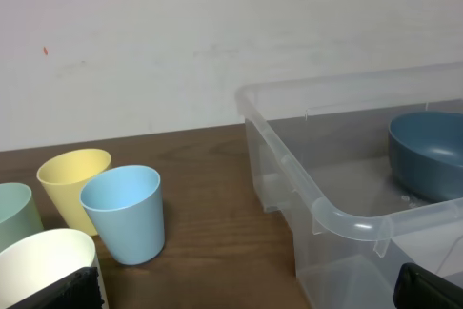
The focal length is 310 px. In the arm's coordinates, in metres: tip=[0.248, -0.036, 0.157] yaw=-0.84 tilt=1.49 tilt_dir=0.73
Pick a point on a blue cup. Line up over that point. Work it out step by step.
Blue cup: at (136, 189)
Where the gripper would land: below the picture
Gap right in the picture ≈ -0.114 m
Gap up in the picture ≈ 0.213 m
Picture right, in the arm's axes = (cos(yaw), sin(yaw)) = (cos(-0.84), sin(-0.84)) = (0.667, -0.745)
Picture up, in the arm's axes = (-sin(yaw), cos(yaw)) = (0.745, 0.667)
Move = gap right × picture right + gap up × picture up = -0.114 × (0.667, -0.745) + 0.213 × (0.745, 0.667) = (0.083, 0.227) m
Target = tip + move = (0.248, -0.036) + (0.083, 0.227) = (0.331, 0.191) m
Distance to move = √(0.083² + 0.227²) = 0.242 m
Lined up already (within 0.02 m)? 0.242 ≥ 0.02, so no
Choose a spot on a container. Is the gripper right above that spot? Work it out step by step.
Container: at (365, 227)
Where the gripper would land: below the picture
Gap right in the picture ≈ 0.067 m
Gap up in the picture ≈ 0.062 m
Picture right, in the arm's axes = (cos(yaw), sin(yaw)) = (cos(-0.84), sin(-0.84)) = (0.667, -0.745)
Picture up, in the arm's axes = (-sin(yaw), cos(yaw)) = (0.745, 0.667)
Move = gap right × picture right + gap up × picture up = 0.067 × (0.667, -0.745) + 0.062 × (0.745, 0.667) = (0.091, -0.009) m
Target = tip + move = (0.248, -0.036) + (0.091, -0.009) = (0.339, -0.045) m
Distance to move = √(0.091² + (-0.009)²) = 0.091 m
Lined up (within 0.02 m)? 0.091 ≥ 0.02, so no
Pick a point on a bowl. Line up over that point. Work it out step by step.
Bowl: at (460, 155)
Where the gripper would land: below the picture
Gap right in the picture ≈ 0.297 m
Gap up in the picture ≈ 0.304 m
Picture right, in the arm's axes = (cos(yaw), sin(yaw)) = (cos(-0.84), sin(-0.84)) = (0.667, -0.745)
Picture up, in the arm's axes = (-sin(yaw), cos(yaw)) = (0.745, 0.667)
Move = gap right × picture right + gap up × picture up = 0.297 × (0.667, -0.745) + 0.304 × (0.745, 0.667) = (0.425, -0.018) m
Target = tip + move = (0.248, -0.036) + (0.425, -0.018) = (0.673, -0.054) m
Distance to move = √(0.425² + (-0.018)²) = 0.425 m
Lined up already (within 0.02 m)? 0.425 ≥ 0.02, so no
